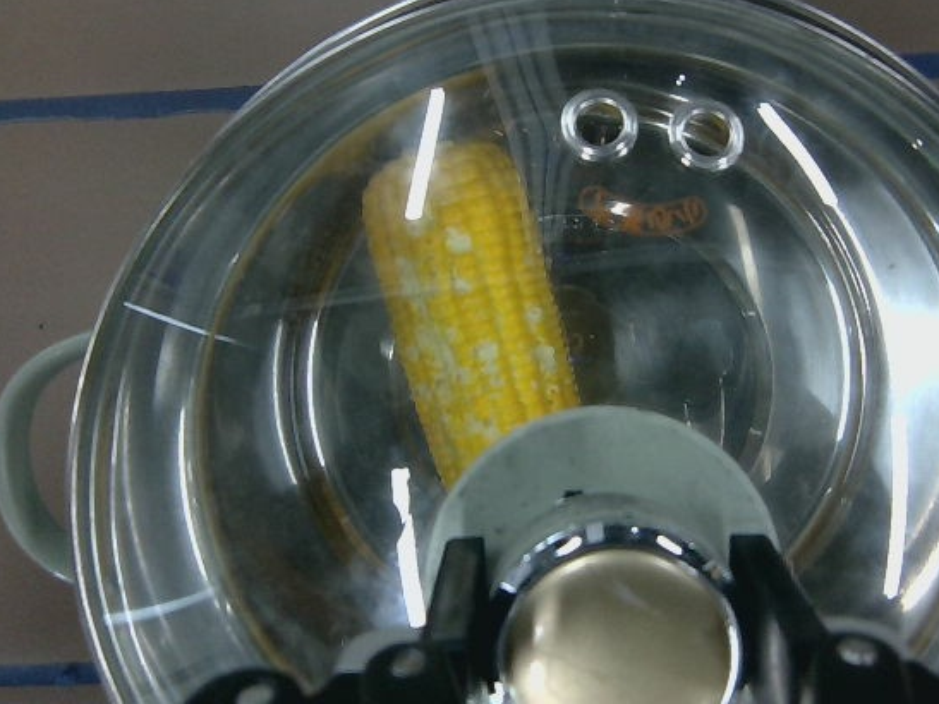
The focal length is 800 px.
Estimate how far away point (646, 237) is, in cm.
25.0
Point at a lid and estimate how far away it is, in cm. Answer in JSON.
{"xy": [313, 339], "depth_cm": 23.3}
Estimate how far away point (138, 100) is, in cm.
31.3
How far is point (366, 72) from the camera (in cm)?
19.0
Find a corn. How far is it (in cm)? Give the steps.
Location: (478, 330)
Edge pixels: (393, 330), (550, 288)
Apparent size = √((550 − 393)² + (330 − 288)²) = 163 px
True size ≈ 4.8 cm
Depth = focal length × true size ÷ apparent size = 800 × 4.8 ÷ 163 = 23.6 cm
